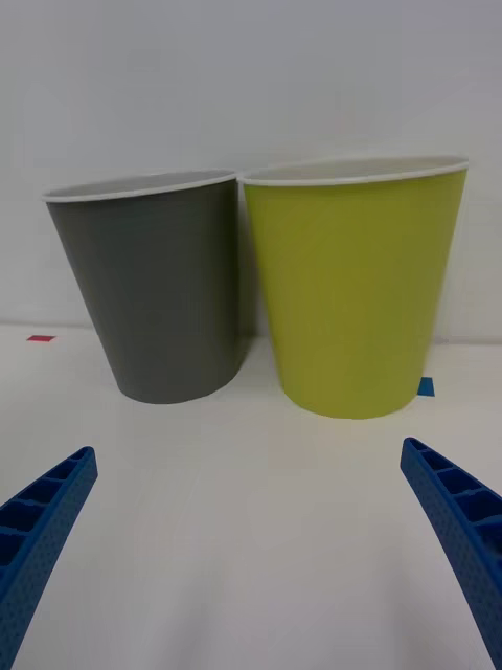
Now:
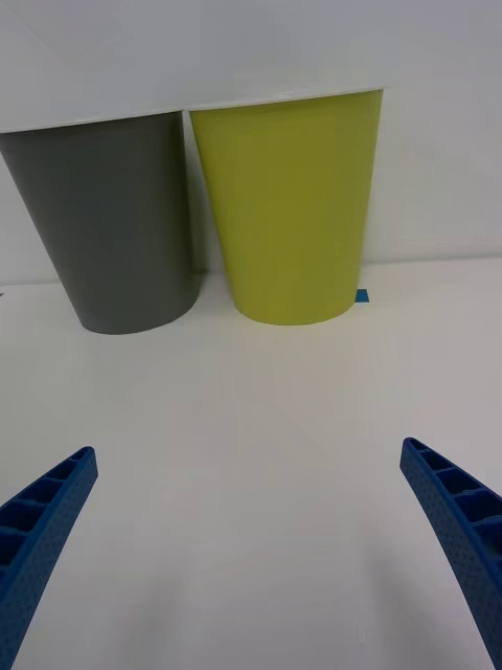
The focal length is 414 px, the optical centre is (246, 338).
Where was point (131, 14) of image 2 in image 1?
[199, 78]
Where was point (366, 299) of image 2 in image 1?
[431, 393]
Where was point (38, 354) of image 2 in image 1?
[69, 415]
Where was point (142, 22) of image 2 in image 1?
[210, 86]
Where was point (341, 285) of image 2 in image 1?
[400, 378]
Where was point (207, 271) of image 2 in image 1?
[257, 334]
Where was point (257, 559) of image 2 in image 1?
out of view
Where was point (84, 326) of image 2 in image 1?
[120, 387]
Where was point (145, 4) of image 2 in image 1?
[214, 69]
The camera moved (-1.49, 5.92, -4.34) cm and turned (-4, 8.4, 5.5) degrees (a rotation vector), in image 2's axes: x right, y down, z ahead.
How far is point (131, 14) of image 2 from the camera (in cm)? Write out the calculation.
In image 1: (199, 78)
Lens distortion: too large to triangulate
Depth by eye ≈ 47.2 cm
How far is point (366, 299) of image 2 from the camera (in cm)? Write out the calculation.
In image 1: (431, 393)
Lens distortion: small
With the camera's turn undone = (431, 393) rotated by (4, -8.4, -5.5) degrees = (364, 348)
Shift in y = 348 - 299 = 49 px
Pixels from centre = 348 - 338 = 10 px
Depth = (focal length * move down - pixels from centre * move ahead) / shift = (414 * 5.92 - 10 * (-4.34)) / 49 = (2450.88 - (-43.4)) / 49 = 2494.28 / 49 = 50.9 cm
